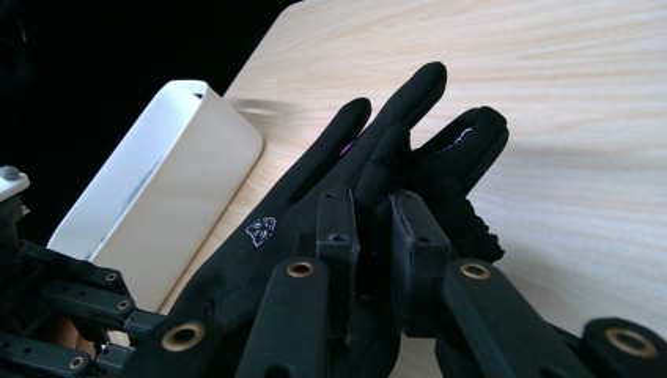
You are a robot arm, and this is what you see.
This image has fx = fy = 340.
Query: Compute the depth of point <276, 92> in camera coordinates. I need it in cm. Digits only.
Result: 48.1
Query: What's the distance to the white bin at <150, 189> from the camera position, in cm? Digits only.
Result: 32.9
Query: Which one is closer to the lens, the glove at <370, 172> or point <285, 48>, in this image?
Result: glove at <370, 172>
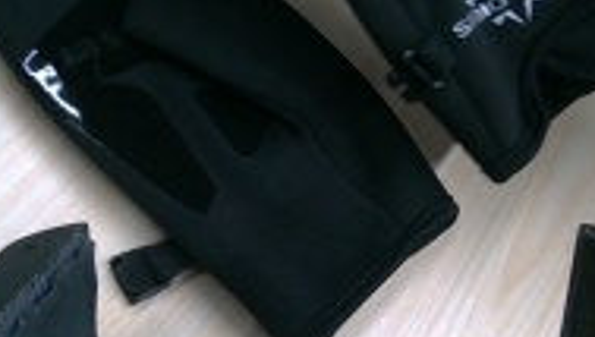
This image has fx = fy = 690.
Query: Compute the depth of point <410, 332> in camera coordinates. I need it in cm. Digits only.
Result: 20.6
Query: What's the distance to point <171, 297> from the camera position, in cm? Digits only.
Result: 18.1
